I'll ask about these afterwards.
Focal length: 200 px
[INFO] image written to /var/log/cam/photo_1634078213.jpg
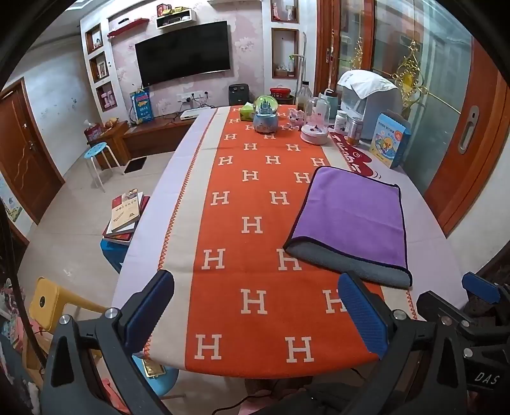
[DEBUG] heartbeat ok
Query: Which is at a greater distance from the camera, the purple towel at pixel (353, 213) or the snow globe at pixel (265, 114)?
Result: The snow globe
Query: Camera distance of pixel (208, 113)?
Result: 94.1 centimetres
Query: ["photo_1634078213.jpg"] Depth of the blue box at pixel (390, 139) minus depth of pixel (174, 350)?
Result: 27.8 centimetres
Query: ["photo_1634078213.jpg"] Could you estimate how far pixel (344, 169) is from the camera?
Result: 57.6 centimetres
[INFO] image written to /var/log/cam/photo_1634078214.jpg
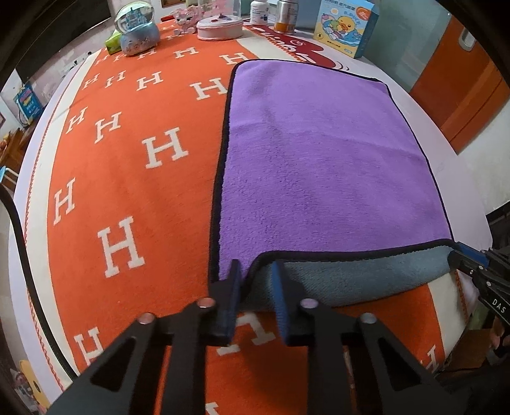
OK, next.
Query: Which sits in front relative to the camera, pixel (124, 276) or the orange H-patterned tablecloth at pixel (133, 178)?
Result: Pixel (124, 276)
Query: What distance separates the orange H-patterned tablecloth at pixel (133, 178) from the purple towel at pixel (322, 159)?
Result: 18.4 centimetres
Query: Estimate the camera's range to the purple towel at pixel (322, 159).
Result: 17.5 centimetres
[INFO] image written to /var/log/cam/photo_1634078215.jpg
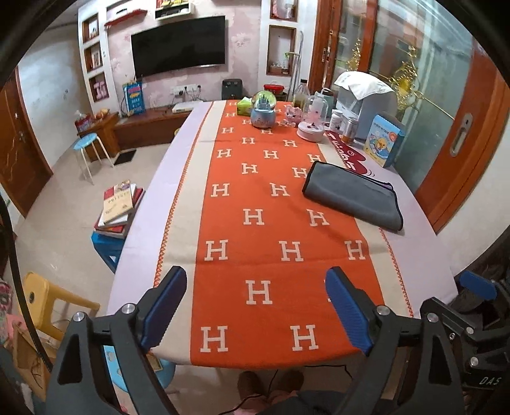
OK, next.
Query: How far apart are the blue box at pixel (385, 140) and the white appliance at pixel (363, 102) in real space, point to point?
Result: 18.8 centimetres
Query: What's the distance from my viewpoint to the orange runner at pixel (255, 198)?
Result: 48.4 centimetres
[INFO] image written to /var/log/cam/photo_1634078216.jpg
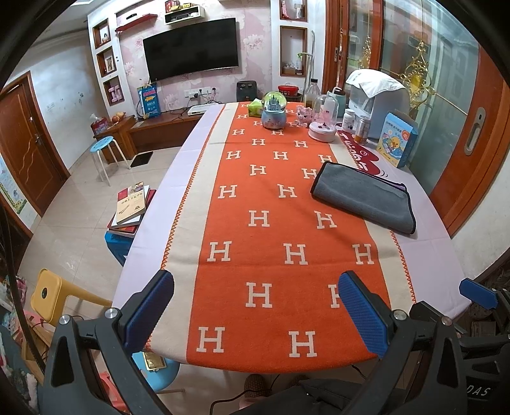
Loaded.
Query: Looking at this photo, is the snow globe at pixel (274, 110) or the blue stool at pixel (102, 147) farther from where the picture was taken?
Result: The blue stool
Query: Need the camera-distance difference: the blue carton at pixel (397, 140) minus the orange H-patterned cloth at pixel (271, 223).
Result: 10.0 centimetres
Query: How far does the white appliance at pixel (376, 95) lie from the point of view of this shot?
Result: 54.3 centimetres
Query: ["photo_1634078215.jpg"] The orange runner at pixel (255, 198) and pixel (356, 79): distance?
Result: 71.0 centimetres
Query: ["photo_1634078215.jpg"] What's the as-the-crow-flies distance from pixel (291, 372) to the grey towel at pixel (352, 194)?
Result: 90.6 centimetres
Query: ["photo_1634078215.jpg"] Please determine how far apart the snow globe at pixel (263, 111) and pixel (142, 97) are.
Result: 215.7 centimetres
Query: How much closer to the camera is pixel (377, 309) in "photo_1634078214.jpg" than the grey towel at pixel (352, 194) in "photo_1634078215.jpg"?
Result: 35.3 centimetres
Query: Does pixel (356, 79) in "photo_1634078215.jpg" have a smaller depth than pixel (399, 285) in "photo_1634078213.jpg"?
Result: No
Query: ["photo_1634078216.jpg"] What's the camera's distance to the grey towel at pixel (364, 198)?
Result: 45.3 centimetres
